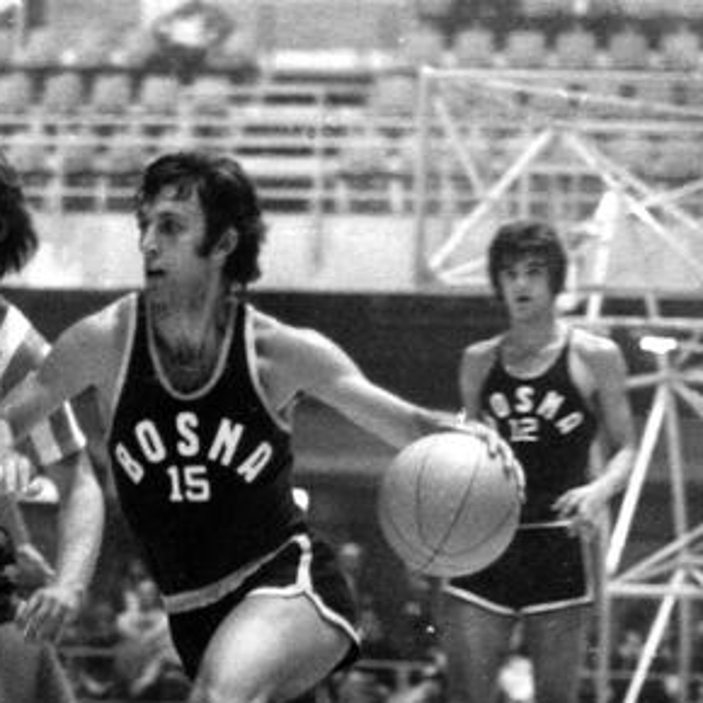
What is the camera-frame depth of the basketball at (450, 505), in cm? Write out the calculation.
Edge pixels: (450, 431), (450, 580)
Actual size across the view ≈ 30.3 cm
Size in the image = 580 − 431 = 149 px
Focal length ≈ 2840 px
Depth = focal length × actual size ÷ size in the image = 2840 × 30.3 ÷ 149 = 577.5 cm
